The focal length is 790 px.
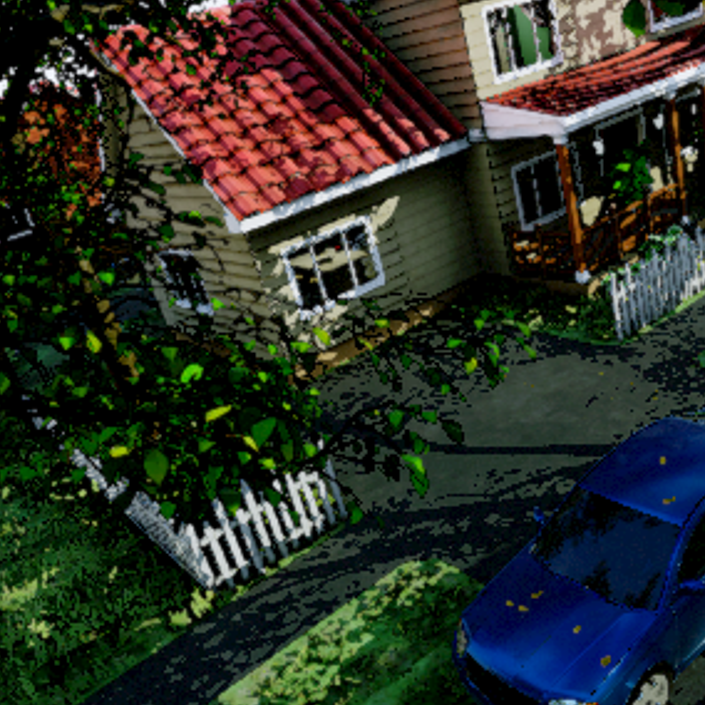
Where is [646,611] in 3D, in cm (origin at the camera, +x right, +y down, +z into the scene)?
(245, 214, 633)

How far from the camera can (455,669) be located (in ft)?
24.7

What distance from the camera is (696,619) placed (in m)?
6.46

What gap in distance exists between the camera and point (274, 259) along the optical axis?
1429cm

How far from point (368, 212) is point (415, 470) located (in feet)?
42.1

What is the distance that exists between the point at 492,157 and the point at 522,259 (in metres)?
2.23

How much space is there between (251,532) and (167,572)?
117cm

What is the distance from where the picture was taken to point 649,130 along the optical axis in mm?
18090

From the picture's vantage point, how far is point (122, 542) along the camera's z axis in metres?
10.9

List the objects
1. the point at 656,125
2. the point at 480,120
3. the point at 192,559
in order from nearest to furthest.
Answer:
the point at 192,559 → the point at 480,120 → the point at 656,125

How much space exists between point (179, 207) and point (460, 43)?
20.3 ft

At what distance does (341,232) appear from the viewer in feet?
49.2

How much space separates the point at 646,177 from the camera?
50.9 feet

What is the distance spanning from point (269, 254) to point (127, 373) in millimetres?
10489

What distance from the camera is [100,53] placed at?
15.0 m

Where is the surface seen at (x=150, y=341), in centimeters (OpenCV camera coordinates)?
(-72, -4, 295)

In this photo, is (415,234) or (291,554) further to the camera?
(415,234)

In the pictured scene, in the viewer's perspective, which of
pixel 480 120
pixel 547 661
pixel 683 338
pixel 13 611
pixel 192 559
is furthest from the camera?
pixel 480 120

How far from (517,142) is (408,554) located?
966cm

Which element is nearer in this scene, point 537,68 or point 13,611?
point 13,611

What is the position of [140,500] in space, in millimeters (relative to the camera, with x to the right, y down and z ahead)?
(-2713, 1935, 10524)

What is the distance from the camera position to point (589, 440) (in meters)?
10.5
